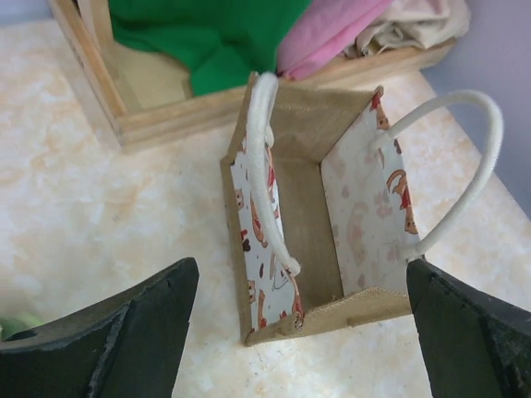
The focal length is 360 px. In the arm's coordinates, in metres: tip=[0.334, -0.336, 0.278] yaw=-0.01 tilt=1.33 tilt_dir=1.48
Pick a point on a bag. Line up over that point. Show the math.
Bag: pixel (309, 199)
Where the gripper would land: (224, 343)
Gap right in the image ≈ 0.088 m
Gap up in the image ≈ 0.180 m
Image right, in the arm's axes = (cos(yaw), sin(yaw)) = (cos(-0.01), sin(-0.01)) = (1.000, -0.010)
Image up, in the arm's axes = (-sin(yaw), cos(yaw)) = (0.010, 1.000)
Move = gap right × image right + gap up × image up = 0.088 × (1.000, -0.010) + 0.180 × (0.010, 1.000) = (0.090, 0.179) m
Target = tip + move = (0.334, -0.336) + (0.090, 0.179) = (0.424, -0.157) m
Length of the move = √(0.090² + 0.179²) = 0.200 m
Lined up to begin with (within 0.02 m)? 0.200 ≥ 0.02, so no
